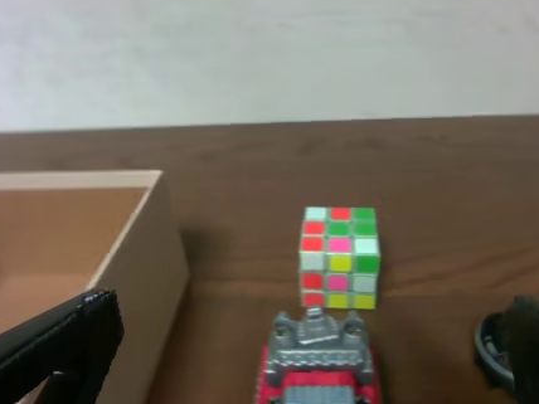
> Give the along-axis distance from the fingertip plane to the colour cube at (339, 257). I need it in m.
0.16 m
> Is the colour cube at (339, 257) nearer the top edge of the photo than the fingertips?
yes
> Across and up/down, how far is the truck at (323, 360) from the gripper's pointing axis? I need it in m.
0.01 m to the right and 0.10 m down
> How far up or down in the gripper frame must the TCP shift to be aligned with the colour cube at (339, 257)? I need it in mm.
98 mm down
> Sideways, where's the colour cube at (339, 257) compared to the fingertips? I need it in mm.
21 mm to the right
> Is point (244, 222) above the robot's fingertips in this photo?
yes
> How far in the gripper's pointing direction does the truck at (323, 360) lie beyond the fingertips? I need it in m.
0.08 m
